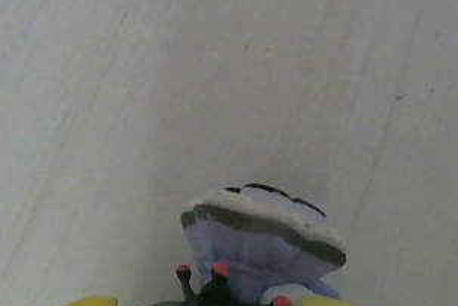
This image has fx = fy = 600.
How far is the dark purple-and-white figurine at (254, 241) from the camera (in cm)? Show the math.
Physical span ≈ 2.5 cm
Edges: (187, 207), (323, 277)
Apparent span = sqrt((323 - 187)^2 + (277 - 207)^2) = 153 px
Distance from the camera = focal length * physical span / apparent span = 600 * 2.5 / 153 = 9.8 cm
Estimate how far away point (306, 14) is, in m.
0.138
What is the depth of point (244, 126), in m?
0.131
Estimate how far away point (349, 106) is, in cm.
13.1
